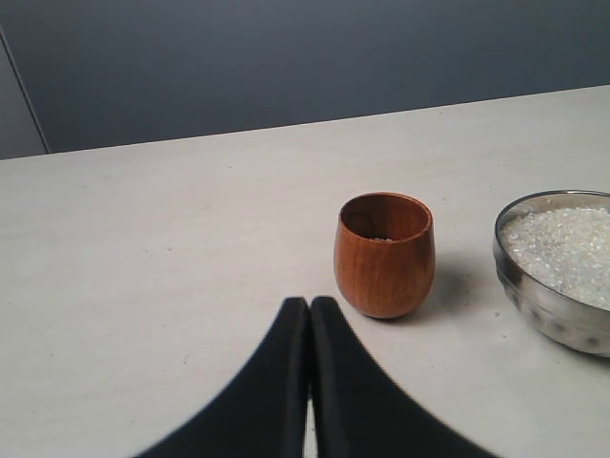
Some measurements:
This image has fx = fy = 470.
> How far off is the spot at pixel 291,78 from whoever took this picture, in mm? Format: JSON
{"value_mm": 934}
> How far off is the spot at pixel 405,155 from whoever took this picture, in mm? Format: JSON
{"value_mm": 603}
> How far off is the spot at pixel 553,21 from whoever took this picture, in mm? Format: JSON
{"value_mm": 975}
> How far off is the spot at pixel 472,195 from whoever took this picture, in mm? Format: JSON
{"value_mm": 511}
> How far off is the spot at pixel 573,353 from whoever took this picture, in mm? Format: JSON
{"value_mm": 326}
